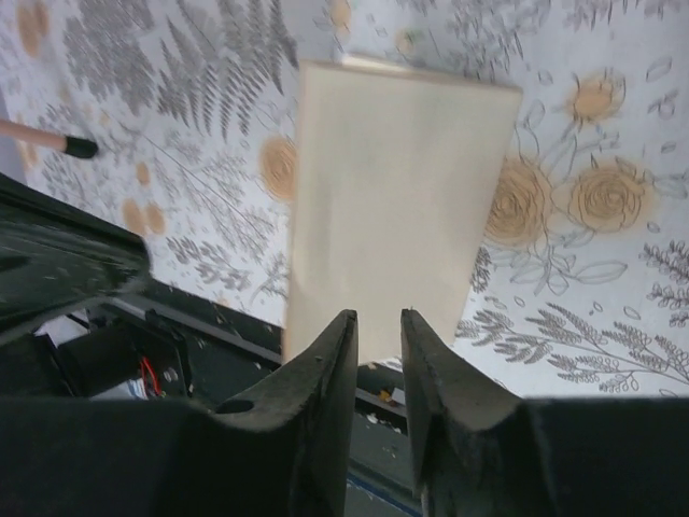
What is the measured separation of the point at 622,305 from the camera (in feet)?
0.60

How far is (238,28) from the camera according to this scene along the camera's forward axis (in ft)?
0.94

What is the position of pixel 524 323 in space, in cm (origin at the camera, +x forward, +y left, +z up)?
(21.5, -8.6, -3.1)

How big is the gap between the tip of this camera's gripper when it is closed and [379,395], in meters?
0.18

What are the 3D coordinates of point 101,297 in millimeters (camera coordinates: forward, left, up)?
(162, 81, -13)

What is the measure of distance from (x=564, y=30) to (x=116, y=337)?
475 millimetres

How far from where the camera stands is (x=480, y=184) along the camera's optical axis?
20.3cm

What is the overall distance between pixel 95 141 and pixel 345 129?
371 mm

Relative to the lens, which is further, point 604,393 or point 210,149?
point 210,149

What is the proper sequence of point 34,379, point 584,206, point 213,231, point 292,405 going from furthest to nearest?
1. point 34,379
2. point 213,231
3. point 584,206
4. point 292,405

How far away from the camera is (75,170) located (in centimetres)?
49.8

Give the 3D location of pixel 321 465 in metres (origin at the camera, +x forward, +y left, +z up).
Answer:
(0.074, 0.004, -0.033)

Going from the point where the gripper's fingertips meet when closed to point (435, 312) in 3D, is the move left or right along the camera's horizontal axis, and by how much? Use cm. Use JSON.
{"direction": "right", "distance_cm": 3.5}

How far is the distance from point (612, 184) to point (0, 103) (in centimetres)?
67.6

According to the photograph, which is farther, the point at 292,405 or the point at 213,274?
the point at 213,274

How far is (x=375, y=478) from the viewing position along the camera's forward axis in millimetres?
318

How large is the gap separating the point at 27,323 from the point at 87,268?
24mm

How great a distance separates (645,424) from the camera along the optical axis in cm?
3.0

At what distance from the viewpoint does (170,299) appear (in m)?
0.45

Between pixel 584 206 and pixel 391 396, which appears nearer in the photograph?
pixel 584 206

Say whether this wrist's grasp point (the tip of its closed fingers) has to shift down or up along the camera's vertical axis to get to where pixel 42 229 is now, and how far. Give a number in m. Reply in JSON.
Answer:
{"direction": "up", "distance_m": 0.028}

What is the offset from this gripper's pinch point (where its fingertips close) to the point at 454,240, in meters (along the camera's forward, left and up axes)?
(0.066, -0.041, 0.028)

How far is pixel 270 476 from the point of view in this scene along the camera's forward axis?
0.169 feet

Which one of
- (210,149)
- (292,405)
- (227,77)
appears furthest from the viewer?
(210,149)

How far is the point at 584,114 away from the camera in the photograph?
17.4cm

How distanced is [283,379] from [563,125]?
0.505 feet

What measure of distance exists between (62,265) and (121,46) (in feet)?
0.97
